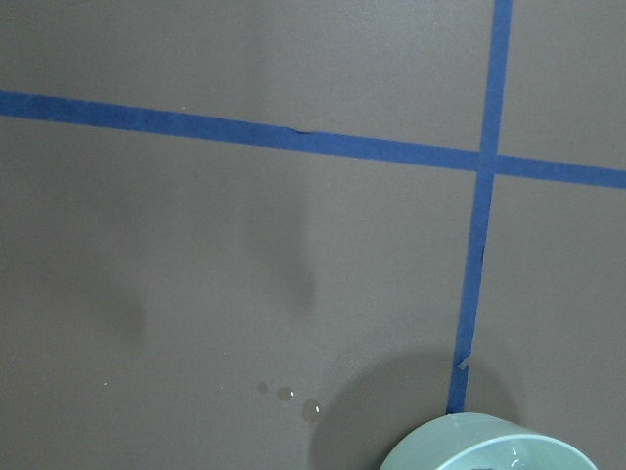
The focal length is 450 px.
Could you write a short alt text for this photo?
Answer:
A pale green, round container sits at the lower edge of a grey surface marked with crossing blue lines.
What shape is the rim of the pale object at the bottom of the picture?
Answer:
Rounded, like an oval
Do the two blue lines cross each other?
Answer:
Yes, they cross toward the upper right.
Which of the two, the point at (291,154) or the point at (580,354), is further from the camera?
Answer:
point at (580,354)
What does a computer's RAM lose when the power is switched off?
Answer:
The data stored in it
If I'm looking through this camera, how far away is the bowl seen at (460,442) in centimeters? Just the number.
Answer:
19.8
